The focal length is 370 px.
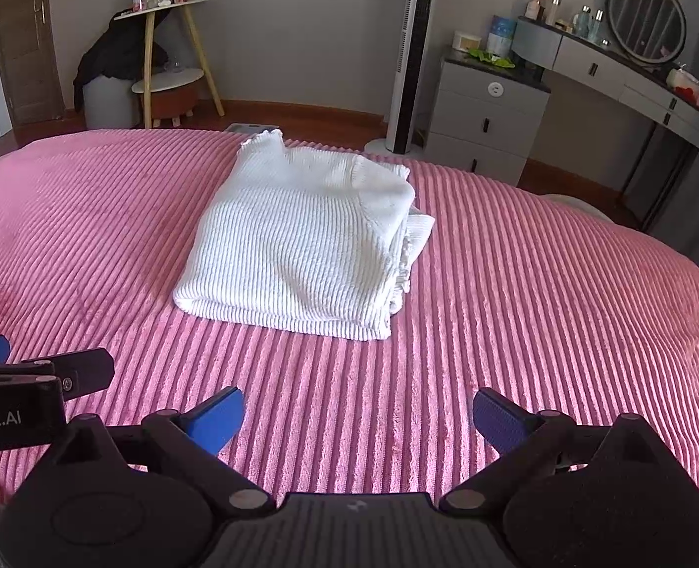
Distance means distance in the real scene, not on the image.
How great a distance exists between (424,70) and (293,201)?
134.1 centimetres

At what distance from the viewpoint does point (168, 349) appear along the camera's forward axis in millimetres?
282

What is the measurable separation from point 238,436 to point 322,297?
120 millimetres

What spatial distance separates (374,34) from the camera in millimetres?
1446

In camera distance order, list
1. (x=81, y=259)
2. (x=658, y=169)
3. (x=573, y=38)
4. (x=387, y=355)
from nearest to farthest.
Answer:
(x=387, y=355), (x=81, y=259), (x=573, y=38), (x=658, y=169)

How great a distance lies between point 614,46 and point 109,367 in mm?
1889

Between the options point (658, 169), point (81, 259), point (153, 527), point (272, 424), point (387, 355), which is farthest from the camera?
point (658, 169)

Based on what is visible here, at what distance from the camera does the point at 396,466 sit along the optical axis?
0.234 metres

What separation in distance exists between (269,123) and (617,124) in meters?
1.782

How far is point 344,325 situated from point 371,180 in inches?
7.22

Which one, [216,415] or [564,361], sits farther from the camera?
[564,361]

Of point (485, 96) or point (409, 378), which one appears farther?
point (485, 96)

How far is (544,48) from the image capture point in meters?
0.972

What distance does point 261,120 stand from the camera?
178.8 centimetres

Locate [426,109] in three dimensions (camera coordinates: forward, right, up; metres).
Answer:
(1.488, 0.338, 0.778)

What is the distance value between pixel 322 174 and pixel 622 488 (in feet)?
1.353

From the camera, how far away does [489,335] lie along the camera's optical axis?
317 millimetres

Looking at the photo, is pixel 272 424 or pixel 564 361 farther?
pixel 564 361

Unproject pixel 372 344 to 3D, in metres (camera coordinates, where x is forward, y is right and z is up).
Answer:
(0.298, 0.018, -0.049)

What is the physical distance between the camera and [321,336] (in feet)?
0.986

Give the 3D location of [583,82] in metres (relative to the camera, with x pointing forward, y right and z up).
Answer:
(0.980, 0.829, 0.739)

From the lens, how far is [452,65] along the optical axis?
3.589ft

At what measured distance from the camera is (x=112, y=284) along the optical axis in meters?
0.324
